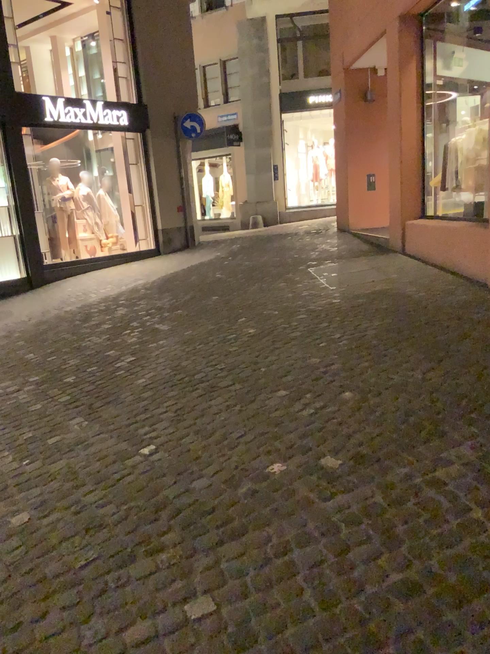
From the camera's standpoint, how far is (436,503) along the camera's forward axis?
2.15 m

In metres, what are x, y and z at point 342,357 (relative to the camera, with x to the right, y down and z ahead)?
(0.70, 0.27, 3.89)

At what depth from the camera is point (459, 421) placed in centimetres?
273

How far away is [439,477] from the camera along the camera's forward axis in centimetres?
231

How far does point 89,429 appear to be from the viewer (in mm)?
3418

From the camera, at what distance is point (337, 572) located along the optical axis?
6.18 feet

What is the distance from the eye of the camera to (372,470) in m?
2.45

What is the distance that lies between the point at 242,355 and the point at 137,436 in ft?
4.39

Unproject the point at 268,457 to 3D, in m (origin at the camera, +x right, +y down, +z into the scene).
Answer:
(0.12, 0.69, 2.74)

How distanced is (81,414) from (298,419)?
1534 millimetres

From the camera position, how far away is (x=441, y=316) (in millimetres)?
4453

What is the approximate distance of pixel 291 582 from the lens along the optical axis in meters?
1.88

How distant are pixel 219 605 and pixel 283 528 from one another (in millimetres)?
438

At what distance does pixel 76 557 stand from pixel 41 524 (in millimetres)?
373

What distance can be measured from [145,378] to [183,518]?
195cm

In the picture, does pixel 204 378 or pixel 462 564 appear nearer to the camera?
pixel 462 564

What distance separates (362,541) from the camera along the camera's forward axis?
79.2 inches

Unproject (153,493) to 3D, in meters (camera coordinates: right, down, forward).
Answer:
(-0.43, 0.82, 2.58)

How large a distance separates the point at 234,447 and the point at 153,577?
3.20 ft
